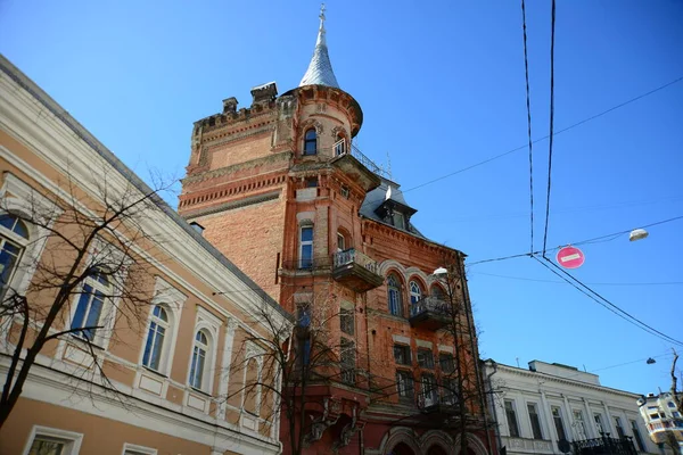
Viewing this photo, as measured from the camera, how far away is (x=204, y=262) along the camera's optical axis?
13.7m

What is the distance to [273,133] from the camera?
86.8 ft

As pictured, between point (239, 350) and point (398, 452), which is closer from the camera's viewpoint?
point (239, 350)

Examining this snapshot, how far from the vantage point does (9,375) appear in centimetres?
586

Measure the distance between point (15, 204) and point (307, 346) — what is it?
13.9 m

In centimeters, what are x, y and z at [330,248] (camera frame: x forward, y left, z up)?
(2255, 53, -102)

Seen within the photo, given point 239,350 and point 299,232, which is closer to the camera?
point 239,350

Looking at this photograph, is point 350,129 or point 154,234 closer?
point 154,234

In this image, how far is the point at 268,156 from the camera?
83.3 feet

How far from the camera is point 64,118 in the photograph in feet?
30.7

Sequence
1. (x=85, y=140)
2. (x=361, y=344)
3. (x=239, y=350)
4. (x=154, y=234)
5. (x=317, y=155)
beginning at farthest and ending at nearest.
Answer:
1. (x=317, y=155)
2. (x=361, y=344)
3. (x=239, y=350)
4. (x=154, y=234)
5. (x=85, y=140)

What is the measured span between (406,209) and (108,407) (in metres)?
23.5

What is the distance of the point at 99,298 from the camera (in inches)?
400

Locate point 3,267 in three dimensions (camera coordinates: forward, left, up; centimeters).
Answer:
(822, 598, -72)

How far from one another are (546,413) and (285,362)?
2333 centimetres

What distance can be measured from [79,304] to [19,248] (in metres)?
1.66

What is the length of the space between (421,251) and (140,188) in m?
20.7

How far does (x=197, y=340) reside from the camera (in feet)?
44.0

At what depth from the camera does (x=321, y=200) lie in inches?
941

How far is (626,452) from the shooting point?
97.7ft

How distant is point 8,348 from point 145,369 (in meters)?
3.50

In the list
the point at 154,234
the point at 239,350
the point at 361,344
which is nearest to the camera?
the point at 154,234

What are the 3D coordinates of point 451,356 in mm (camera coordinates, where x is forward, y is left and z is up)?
(26188, -6204, -7298)
